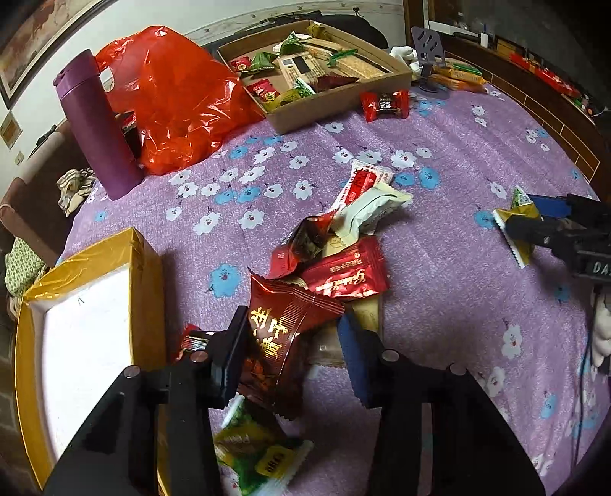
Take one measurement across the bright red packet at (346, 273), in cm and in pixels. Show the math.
Real size ≈ 2.8 cm
Edges: (336, 254), (360, 298)
Apparent size = √((360 − 336)² + (298 − 254)²) = 50 px
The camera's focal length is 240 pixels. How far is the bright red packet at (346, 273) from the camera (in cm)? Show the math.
Distance from the camera = focal length × real size ÷ apparent size = 240 × 2.8 ÷ 50 = 13.4 cm
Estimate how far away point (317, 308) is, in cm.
10.7
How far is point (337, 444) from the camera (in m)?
0.10
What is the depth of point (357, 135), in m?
0.23
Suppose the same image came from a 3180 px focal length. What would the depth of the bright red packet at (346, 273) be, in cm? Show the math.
Distance from the camera = focal length × real size ÷ apparent size = 3180 × 2.8 ÷ 50 = 178.1 cm
